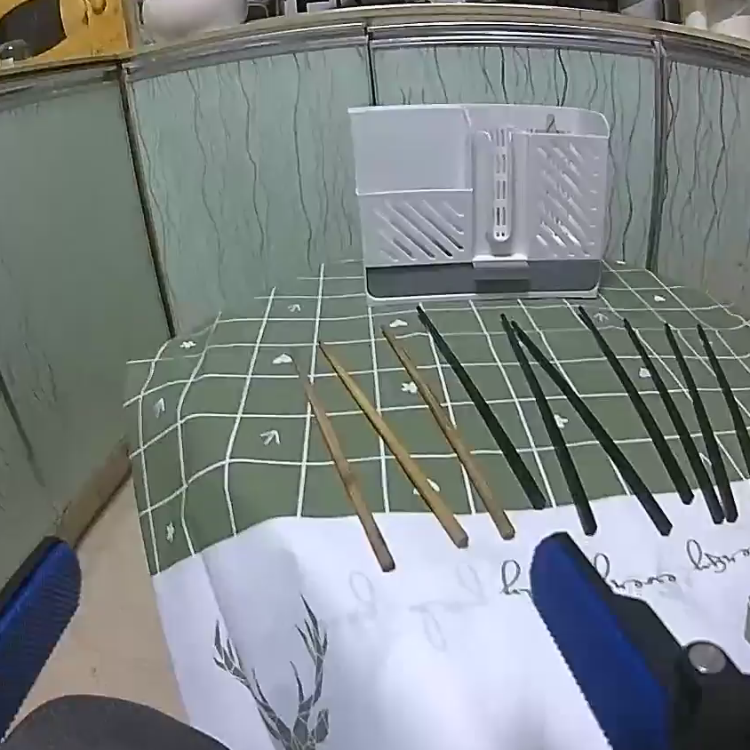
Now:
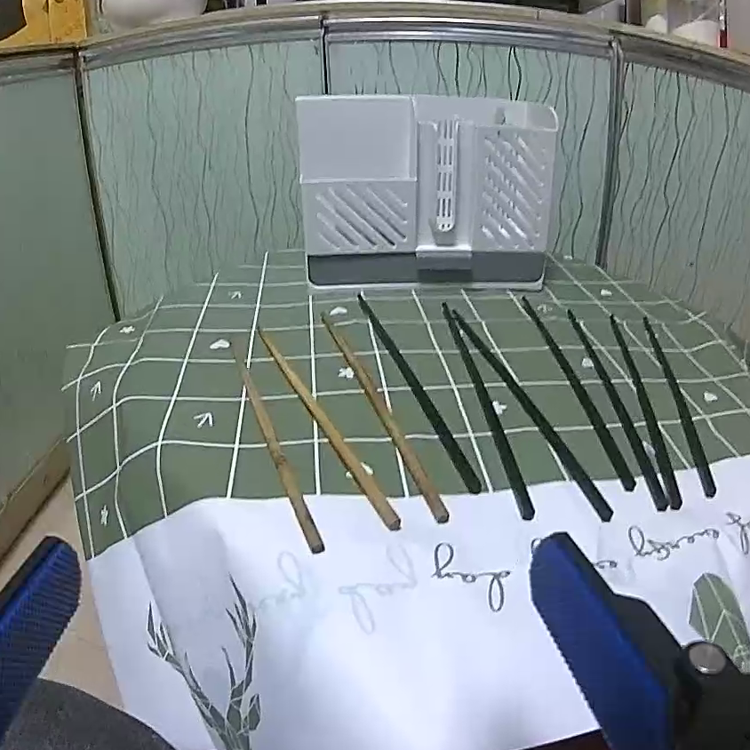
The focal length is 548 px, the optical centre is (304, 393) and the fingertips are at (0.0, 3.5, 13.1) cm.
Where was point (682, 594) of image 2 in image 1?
[736, 608]
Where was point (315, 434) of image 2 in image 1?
[381, 451]
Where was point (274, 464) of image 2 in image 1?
[342, 482]
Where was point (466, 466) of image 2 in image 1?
[530, 482]
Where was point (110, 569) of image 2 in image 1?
[176, 585]
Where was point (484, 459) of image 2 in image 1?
[547, 474]
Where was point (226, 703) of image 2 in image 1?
[293, 716]
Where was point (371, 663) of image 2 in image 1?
[439, 679]
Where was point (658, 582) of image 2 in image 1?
[713, 596]
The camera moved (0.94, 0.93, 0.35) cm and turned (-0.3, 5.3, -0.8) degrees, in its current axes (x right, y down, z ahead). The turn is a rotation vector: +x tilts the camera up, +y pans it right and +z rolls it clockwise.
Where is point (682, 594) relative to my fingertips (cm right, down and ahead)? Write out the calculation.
In image 1: (736, 608)
Lens distortion: too large to triangulate
Depth by eye ≈ 20.5 cm
Right of the camera ≈ 18.2 cm
Down from the camera ≈ 9.7 cm
From the fingertips = (right, down, depth) - fingertips = (18.2, 9.7, 20.5) - (0.0, 3.5, 13.1) = (18.2, 6.2, 7.4) cm
Between the fingers? no
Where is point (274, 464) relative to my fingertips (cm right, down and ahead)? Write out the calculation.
In image 1: (342, 482)
Lens distortion: too large to triangulate
Depth by eye ≈ 31.7 cm
Right of the camera = (x - centre x) * depth / focal length = (274 - 304) * 31.7 / 548 = -1.7 cm
Down from the camera = (y - centre y) * depth / focal length = (464 - 393) * 31.7 / 548 = 4.1 cm
From the fingertips = (right, down, depth) - fingertips = (-1.7, 4.1, 31.7) - (0.0, 3.5, 13.1) = (-1.7, 0.6, 18.6) cm
Between the fingers? no
